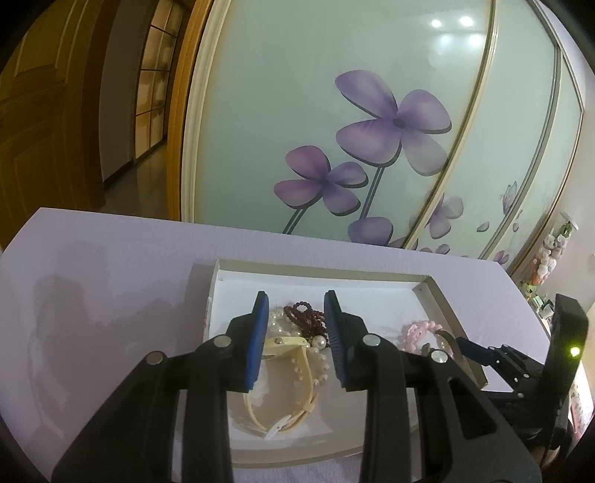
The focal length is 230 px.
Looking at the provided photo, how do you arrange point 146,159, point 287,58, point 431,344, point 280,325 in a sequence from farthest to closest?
point 146,159 → point 287,58 → point 431,344 → point 280,325

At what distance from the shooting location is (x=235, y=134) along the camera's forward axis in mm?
515

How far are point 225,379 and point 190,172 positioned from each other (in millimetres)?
590

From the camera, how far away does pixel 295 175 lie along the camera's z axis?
618mm

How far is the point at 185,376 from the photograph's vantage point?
62 millimetres

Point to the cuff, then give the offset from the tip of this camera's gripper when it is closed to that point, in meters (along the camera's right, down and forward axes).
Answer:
(414, 335), offset (0.137, 0.074, 0.095)

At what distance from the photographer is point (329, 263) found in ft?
0.994

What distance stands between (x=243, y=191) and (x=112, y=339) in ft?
1.764

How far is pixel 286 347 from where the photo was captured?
0.158m

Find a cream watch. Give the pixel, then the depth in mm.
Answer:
[297,373], 171 mm

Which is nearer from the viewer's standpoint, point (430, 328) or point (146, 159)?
point (430, 328)

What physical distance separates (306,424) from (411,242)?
0.857m

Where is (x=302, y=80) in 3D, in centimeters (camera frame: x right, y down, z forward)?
(1.3, -38.9, 45.0)

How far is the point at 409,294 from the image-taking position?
0.951 feet

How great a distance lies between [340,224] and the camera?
29.57 inches

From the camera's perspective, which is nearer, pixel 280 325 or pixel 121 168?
pixel 280 325

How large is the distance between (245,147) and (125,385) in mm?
581

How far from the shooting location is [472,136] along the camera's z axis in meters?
0.591

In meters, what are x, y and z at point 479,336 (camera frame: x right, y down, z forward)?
(0.289, 0.149, 0.252)
